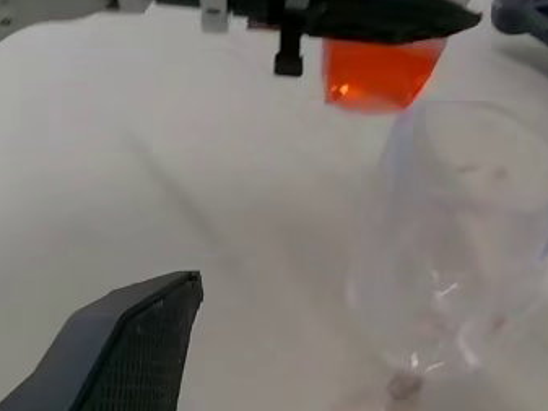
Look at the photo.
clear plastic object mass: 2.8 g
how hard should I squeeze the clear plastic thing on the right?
Gently, it looks thin and easily crushed.

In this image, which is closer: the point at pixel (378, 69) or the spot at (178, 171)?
the point at pixel (378, 69)

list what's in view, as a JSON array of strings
["black gripper parts", "translucent orange-red object", "clear plastic object", "pale surface"]

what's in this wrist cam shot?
A robot gripper over a pale surface, with a translucent orange-red cup-like object at the top and a clear plastic cup or bag-like object on the right.

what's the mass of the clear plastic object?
2.8 g

